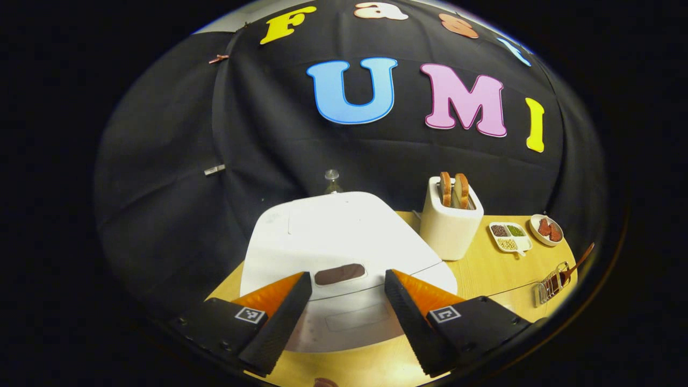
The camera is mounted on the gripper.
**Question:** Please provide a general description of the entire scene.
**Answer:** A wide-angle view shows a wooden tabletop in front of a black cloth backdrop decorated with colorful letters. On the table are a large white object, a white toaster holding slices of bread, a divided dish of small foods, a small plate of reddish-brown pieces, and a utensil with a metal head. Two gripper fingers with orange inner surfaces and black-and-white markers extend in from the bottom of the view.

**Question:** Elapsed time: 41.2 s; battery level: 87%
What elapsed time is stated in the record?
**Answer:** 41.2 s

**Question:** closer one? the point at (x=331, y=181) / the point at (x=338, y=236)
**Answer:** the point at (x=338, y=236)

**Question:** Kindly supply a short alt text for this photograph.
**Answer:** A two-fingered gripper reaches over a wooden table with a toaster and food, before a black curtain bearing colorful letters.

**Question:** i need the depth for the surface at (x=199, y=210)
**Answer:** about 56.5 cm

